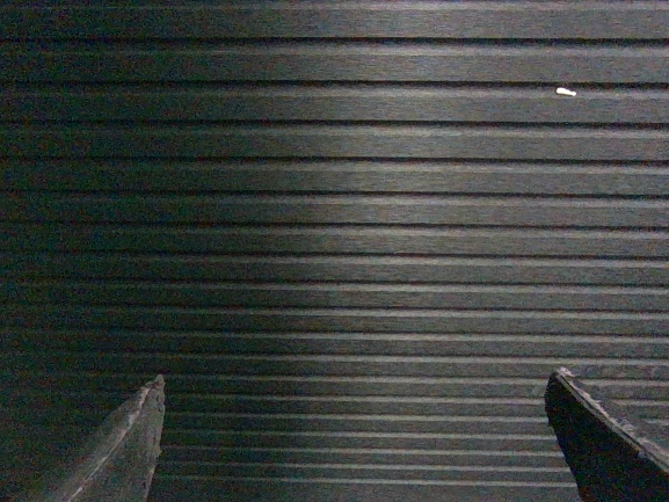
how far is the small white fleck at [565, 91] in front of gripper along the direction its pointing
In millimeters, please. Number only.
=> 225
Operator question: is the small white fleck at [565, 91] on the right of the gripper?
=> yes
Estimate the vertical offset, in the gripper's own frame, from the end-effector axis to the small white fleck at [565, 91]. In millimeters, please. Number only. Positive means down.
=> -33
